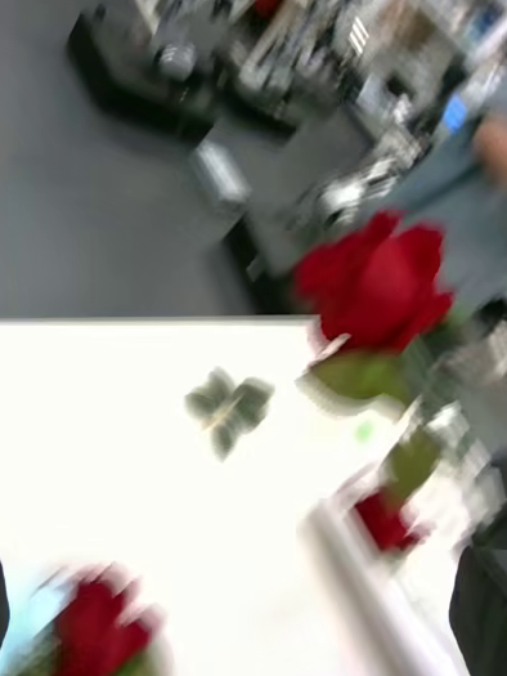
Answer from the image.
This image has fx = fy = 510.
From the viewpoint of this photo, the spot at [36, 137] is 1.95 m away.
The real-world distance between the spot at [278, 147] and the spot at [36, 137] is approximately 2.20 m.
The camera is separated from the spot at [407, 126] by 2.13 m.
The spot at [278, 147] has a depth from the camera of 3.77 m.
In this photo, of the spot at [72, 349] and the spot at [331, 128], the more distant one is the spot at [331, 128].
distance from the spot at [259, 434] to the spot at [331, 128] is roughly 5.20 m
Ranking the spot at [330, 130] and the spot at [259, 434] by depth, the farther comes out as the spot at [330, 130].
